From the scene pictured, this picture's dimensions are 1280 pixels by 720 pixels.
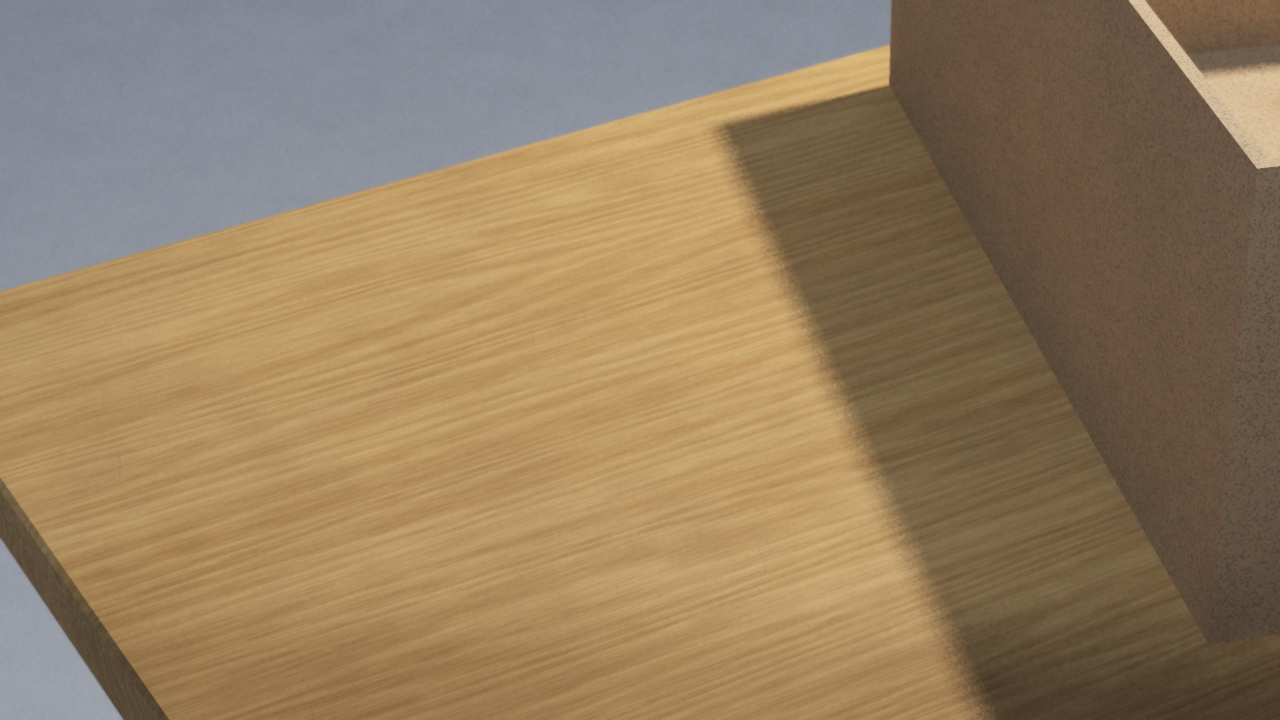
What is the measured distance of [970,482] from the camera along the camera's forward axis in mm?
1027

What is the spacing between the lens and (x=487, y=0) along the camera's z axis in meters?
2.886

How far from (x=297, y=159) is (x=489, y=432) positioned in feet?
5.218

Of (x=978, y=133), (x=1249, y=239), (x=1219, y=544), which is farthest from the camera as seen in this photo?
(x=978, y=133)

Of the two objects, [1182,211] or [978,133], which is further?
[978,133]

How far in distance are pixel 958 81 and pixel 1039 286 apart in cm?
11.6

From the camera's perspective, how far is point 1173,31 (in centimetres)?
128.8

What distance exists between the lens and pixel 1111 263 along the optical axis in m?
1.003

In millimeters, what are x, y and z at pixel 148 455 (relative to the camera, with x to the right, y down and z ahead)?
(-172, 33, 1050)

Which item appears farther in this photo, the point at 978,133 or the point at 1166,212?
the point at 978,133

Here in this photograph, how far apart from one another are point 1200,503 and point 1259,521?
0.071 feet

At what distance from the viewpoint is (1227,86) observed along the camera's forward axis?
1.269 metres

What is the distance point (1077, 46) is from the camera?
3.323ft

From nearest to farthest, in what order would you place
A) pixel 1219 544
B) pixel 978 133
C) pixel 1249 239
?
pixel 1249 239, pixel 1219 544, pixel 978 133

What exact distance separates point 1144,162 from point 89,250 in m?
1.651

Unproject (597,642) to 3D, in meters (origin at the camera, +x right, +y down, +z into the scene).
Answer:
(-0.013, 0.090, 0.954)

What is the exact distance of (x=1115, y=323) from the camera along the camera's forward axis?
100.6 cm

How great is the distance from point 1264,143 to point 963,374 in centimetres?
21.7

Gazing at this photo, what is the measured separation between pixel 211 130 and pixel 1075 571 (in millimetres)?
1785

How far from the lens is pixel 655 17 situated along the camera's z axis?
284.7 cm

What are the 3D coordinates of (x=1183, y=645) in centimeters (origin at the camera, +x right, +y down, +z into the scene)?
(17.1, 9.0, 94.7)

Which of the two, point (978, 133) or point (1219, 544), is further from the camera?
point (978, 133)

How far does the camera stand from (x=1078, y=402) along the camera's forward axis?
3.472 ft
